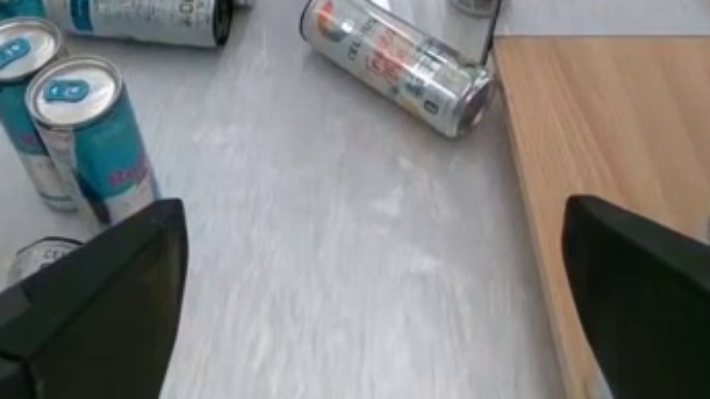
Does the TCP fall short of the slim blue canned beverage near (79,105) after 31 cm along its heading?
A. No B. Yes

A

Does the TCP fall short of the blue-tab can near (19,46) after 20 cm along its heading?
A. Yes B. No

A

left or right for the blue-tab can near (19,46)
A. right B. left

B

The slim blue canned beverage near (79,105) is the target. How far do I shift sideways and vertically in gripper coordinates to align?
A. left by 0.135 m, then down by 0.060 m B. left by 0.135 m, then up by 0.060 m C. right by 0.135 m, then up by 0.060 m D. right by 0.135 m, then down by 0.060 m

A

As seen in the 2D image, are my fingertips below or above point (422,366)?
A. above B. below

A

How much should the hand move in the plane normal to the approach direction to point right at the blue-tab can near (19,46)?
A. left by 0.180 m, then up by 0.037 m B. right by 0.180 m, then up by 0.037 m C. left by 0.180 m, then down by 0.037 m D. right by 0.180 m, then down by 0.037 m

C

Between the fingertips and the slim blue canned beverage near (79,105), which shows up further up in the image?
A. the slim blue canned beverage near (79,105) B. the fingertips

A

